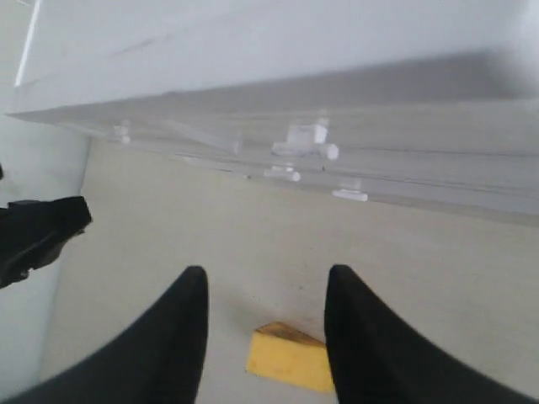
<question>Can you see if the yellow sponge at <285, 355> is left of the fingertips?</question>
<answer>no</answer>
<question>Given the wrist camera frame, should the end effector be moved up or down to point directly at the yellow sponge at <285, 355>?</question>
<answer>down</answer>
<question>The yellow sponge at <285, 355>: still ahead of the fingertips after they advance 300 mm in the direction they face?</question>
<answer>no</answer>
